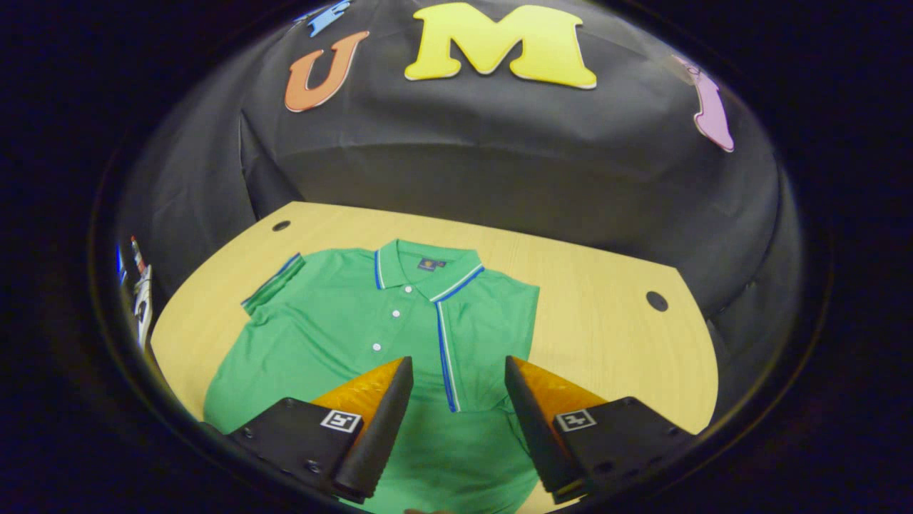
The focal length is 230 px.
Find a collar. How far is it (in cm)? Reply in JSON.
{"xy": [439, 286], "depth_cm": 32.1}
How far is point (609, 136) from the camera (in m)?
0.26
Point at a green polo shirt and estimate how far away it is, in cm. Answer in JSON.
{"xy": [356, 308], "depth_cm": 27.2}
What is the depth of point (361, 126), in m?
0.38
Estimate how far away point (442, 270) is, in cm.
35.0
